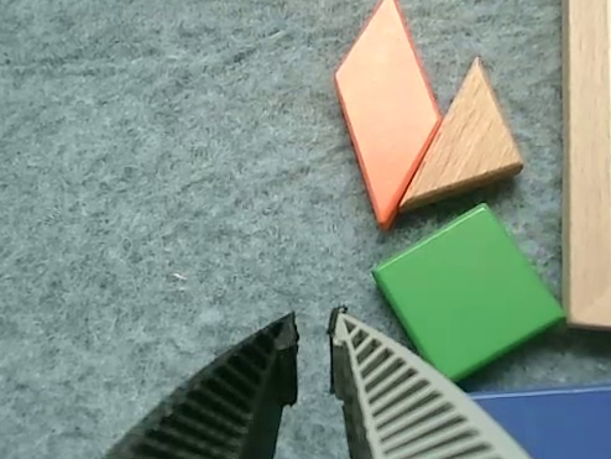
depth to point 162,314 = 16.6 cm.
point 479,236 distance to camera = 14.2 cm.
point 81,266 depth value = 17.7 cm.
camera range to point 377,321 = 15.0 cm.
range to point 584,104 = 15.0 cm.
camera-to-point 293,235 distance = 16.3 cm.
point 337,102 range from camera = 17.3 cm.
